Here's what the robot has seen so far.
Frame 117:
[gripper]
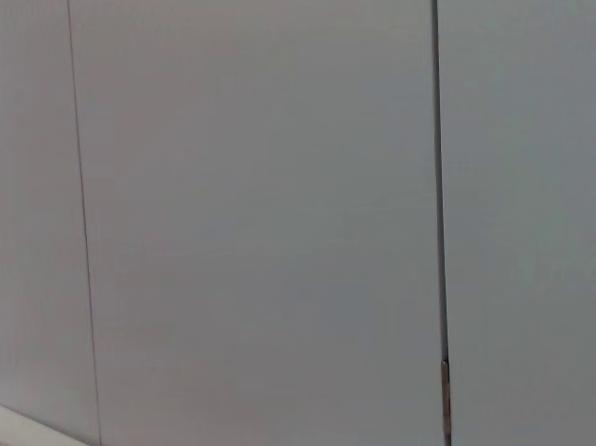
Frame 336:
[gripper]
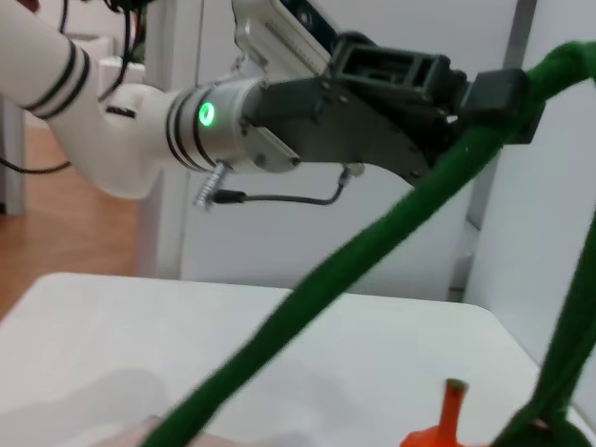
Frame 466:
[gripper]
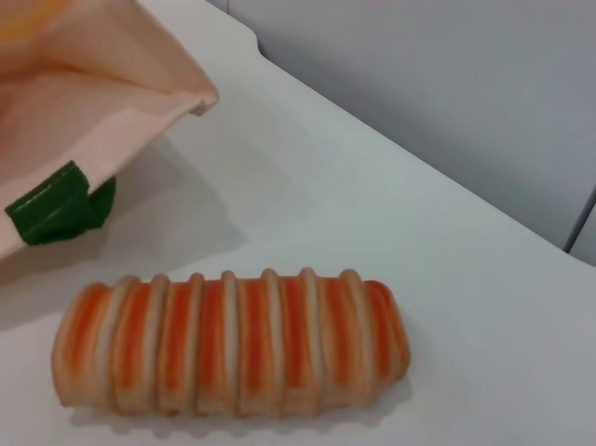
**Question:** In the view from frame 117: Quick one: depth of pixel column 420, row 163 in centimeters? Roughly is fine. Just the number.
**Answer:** 36

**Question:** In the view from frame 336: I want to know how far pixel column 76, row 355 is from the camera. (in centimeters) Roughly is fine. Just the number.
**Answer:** 56

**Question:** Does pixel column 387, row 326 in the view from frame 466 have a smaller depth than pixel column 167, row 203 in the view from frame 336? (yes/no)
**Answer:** Yes

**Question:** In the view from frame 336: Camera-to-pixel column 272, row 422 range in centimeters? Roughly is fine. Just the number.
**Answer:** 50

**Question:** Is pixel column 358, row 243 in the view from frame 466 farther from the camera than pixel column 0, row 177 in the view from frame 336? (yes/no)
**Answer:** No

